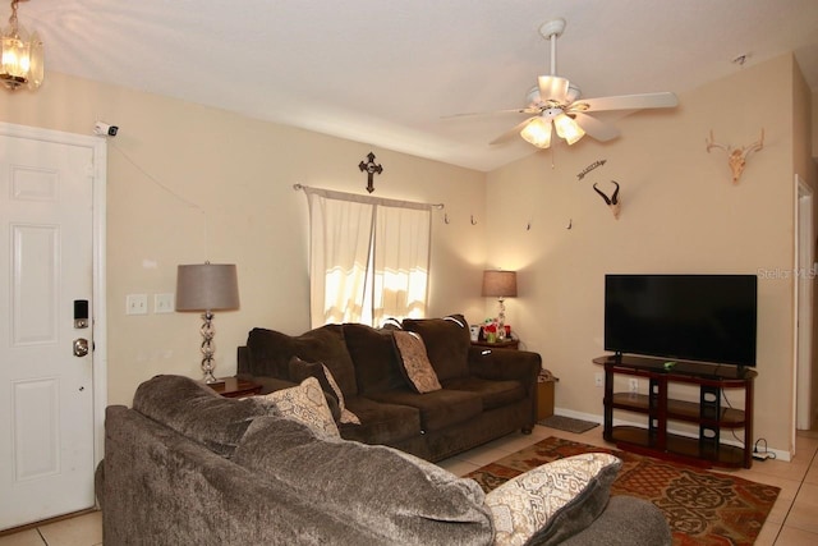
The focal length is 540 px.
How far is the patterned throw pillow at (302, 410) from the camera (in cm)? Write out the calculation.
Edge pixels: (254, 402), (317, 380)
Physical size ≈ 28.5 cm
Size in the image = √((317 - 254)² + (402 - 380)²) = 67 px
Depth = focal length × physical size / size in the image = 540 × 28.5 / 67 = 229.7 cm
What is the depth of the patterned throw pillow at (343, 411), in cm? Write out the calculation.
Edge pixels: (321, 363), (359, 425)
Physical size ≈ 42.1 cm
Size in the image = √((359 - 321)² + (425 - 363)²) = 73 px
Depth = focal length × physical size / size in the image = 540 × 42.1 / 73 = 311.4 cm
